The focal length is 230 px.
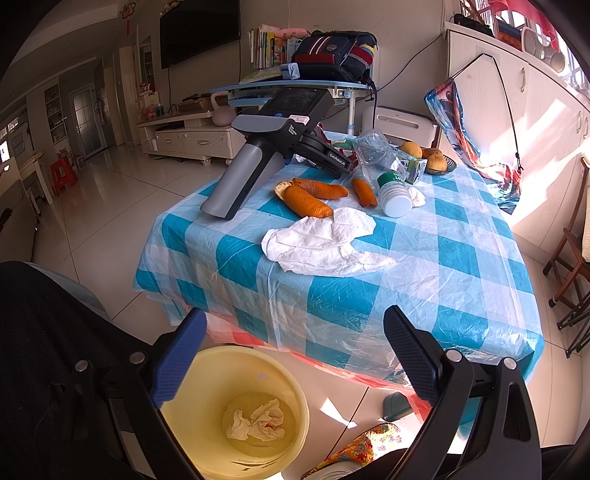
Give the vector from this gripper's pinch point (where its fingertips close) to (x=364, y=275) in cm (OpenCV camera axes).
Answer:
(6.0, -1.2, 6.6)

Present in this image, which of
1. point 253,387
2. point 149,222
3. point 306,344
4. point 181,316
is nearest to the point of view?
point 306,344

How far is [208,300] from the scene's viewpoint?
319 mm

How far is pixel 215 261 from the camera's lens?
0.790 feet

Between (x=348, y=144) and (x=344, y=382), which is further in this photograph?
(x=344, y=382)

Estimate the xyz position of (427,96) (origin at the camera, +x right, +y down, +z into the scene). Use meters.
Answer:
(0.566, -0.642, 0.685)

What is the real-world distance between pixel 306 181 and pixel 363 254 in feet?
0.460

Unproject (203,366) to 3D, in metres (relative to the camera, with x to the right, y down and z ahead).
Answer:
(-0.153, 0.198, 0.318)

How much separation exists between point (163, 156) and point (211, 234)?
7.587ft

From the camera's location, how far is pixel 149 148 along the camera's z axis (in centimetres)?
194.5

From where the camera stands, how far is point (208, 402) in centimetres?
36.2

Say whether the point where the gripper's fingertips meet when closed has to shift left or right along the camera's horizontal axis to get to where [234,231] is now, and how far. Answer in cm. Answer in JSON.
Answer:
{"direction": "left", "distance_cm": 6.9}

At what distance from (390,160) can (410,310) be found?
211 millimetres

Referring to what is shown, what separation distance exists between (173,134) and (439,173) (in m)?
1.985

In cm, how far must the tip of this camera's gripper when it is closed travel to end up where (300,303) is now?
7.8

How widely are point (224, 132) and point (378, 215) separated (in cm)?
134.7

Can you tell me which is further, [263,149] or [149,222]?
[149,222]

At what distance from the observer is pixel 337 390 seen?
0.472 m

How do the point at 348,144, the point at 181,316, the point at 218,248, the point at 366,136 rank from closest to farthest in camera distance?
the point at 218,248 → the point at 366,136 → the point at 348,144 → the point at 181,316

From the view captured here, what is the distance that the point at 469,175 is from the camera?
0.400 metres

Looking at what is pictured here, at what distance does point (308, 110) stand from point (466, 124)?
0.910 meters

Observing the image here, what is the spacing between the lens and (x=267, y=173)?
271 millimetres

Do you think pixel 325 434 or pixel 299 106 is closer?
pixel 299 106

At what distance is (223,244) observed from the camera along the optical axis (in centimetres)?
23.3

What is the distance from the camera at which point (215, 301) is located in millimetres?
312

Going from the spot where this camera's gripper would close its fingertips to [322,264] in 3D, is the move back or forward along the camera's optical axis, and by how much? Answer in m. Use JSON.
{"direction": "forward", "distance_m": 0.075}

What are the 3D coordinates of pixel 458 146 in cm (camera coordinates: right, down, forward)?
(71.3, -44.4, 72.9)
